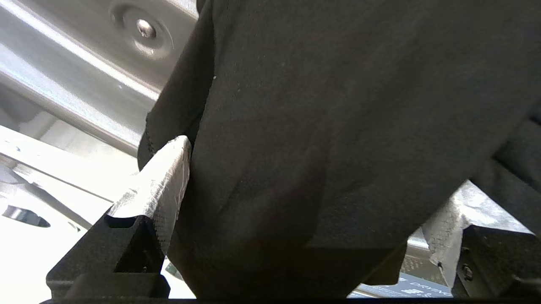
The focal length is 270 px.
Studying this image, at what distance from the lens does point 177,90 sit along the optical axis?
11.2 centimetres

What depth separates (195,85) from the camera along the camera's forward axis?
0.11 meters

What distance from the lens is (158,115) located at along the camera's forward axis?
0.384ft

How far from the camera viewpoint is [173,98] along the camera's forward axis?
11.4 cm
